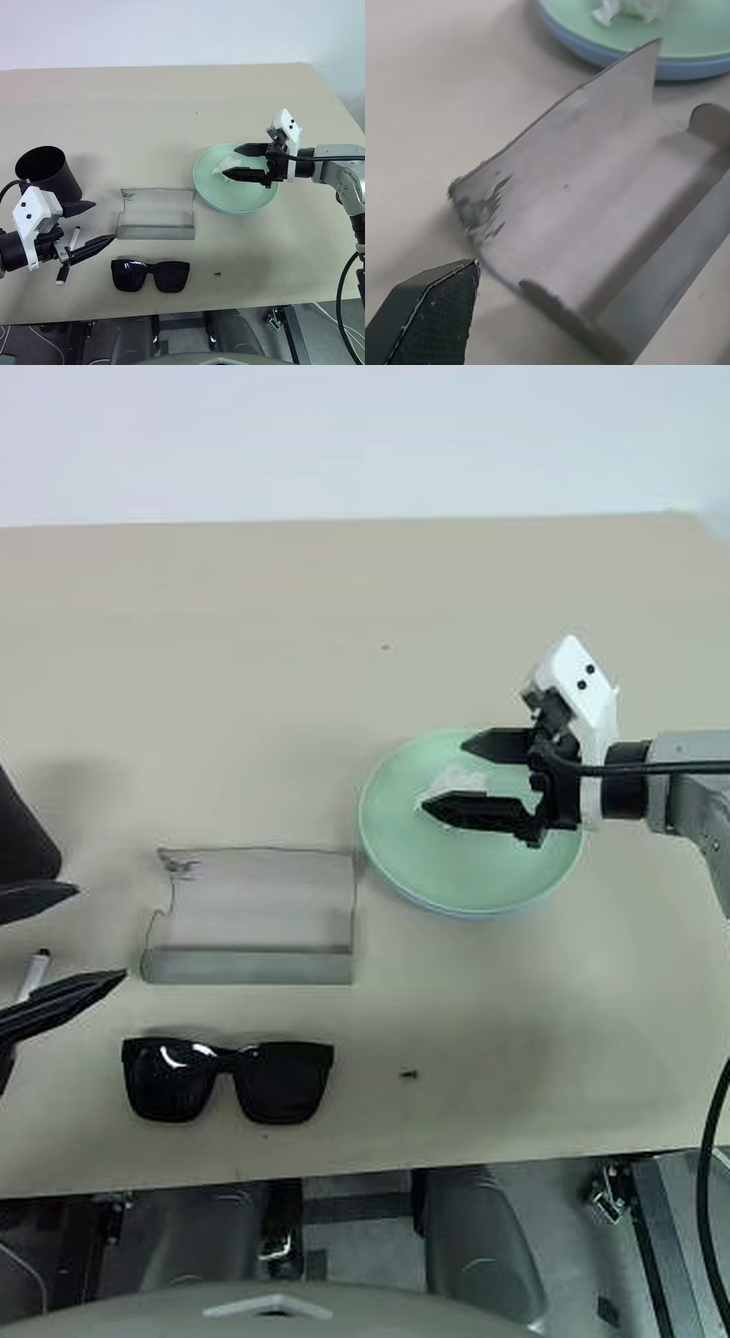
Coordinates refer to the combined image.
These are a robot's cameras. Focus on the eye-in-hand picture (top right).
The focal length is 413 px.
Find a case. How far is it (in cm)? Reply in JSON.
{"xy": [637, 236], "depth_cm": 21.0}
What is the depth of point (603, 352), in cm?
16.3
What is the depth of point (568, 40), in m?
0.277
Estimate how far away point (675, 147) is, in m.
0.251
